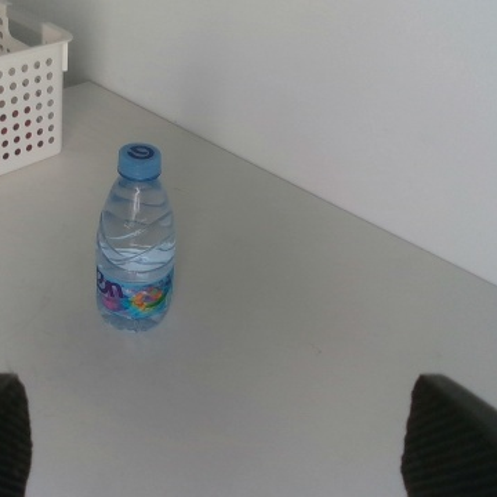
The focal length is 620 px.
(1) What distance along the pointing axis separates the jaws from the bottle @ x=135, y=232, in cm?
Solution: 33.4 centimeters
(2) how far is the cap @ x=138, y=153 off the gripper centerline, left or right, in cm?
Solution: Left: 4.2 centimeters
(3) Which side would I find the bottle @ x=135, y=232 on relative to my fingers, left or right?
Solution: Left
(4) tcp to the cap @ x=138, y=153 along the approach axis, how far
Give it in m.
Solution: 0.334 meters
